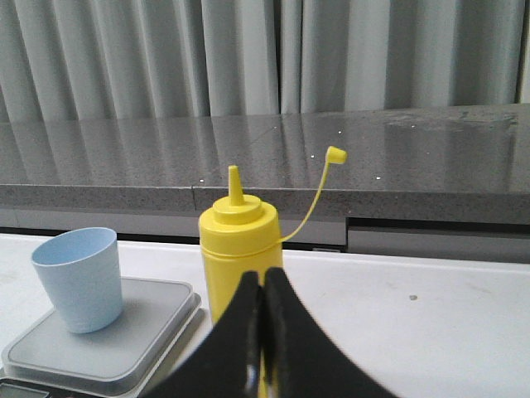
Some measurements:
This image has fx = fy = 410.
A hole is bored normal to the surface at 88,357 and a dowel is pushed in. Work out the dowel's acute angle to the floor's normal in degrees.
5

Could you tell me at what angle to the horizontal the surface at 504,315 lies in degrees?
0

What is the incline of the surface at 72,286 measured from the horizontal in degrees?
79

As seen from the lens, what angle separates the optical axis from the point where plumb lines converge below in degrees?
69

